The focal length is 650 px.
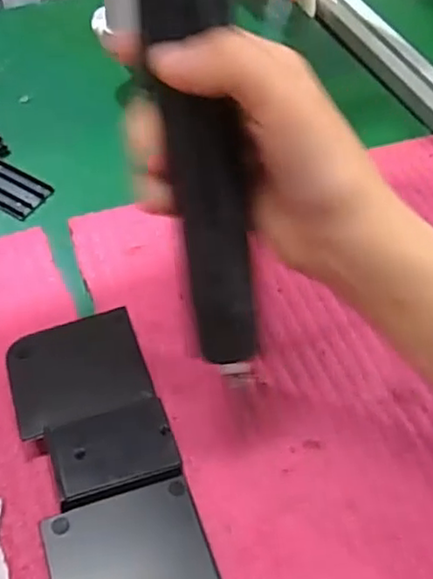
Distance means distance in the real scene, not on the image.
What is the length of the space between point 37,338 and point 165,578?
0.137 metres

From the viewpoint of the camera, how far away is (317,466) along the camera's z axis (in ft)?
1.153

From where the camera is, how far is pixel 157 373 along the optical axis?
37.5 centimetres

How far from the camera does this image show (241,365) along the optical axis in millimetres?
297

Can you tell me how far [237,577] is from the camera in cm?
31.5

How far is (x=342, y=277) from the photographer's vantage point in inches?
10.50

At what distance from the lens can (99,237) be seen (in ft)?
1.415

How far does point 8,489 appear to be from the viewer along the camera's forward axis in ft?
1.074

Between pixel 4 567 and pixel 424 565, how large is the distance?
0.201 metres

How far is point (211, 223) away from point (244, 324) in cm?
4.7

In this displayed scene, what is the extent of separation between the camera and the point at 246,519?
33.0cm

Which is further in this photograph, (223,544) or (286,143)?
(223,544)

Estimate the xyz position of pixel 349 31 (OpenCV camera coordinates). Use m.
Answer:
(0.127, -0.247, 0.620)

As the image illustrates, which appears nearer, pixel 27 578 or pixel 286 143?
pixel 286 143

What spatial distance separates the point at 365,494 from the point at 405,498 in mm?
21

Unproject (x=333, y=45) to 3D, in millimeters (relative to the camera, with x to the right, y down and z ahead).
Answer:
(111, -232, 614)

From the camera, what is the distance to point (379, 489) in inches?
13.64

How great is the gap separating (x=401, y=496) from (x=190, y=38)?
0.819 feet

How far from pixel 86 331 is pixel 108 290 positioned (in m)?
0.054

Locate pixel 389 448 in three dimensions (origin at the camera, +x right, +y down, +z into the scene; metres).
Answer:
(0.093, 0.085, 0.359)
